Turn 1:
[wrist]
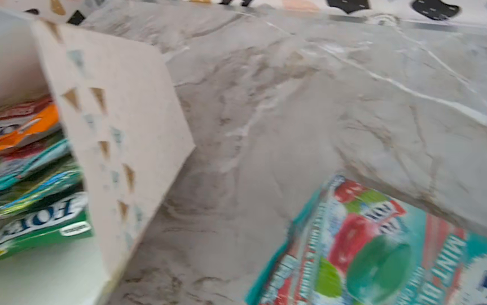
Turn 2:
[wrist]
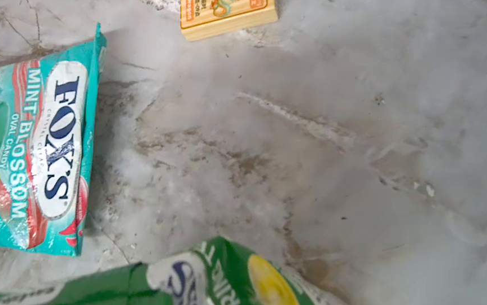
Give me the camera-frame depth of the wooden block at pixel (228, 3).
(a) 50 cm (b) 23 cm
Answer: b
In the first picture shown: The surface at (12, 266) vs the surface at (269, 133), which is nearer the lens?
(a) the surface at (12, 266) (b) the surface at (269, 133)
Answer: a
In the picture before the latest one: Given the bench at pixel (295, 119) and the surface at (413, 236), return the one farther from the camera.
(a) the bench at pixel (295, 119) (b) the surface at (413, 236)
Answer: a
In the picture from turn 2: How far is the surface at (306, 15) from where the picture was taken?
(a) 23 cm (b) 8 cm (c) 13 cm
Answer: a
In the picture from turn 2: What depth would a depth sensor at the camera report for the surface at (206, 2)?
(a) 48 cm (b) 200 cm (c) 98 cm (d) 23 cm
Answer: d
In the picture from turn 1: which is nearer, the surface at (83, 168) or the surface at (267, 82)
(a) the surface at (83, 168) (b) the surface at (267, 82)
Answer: a
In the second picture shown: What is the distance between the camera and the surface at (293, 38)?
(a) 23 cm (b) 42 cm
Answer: a
